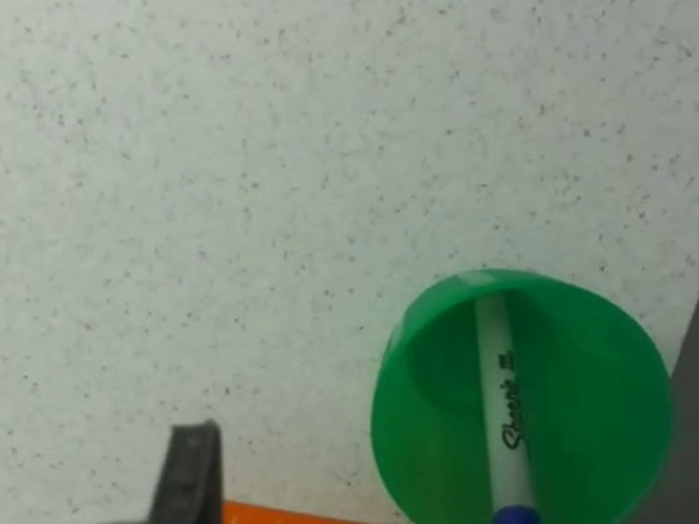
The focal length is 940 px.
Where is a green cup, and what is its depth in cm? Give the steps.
Pixel: (601, 392)
Opposite edges: (371, 413), (672, 413)
Span in pixels = 672 - 371 = 301 px
Physical span ≈ 7.7 cm
Distance = focal length * physical span / span in pixels = 940 * 7.7 / 301 = 24.0 cm
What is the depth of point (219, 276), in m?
0.323
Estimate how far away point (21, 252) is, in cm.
32.4
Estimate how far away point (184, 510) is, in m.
0.130
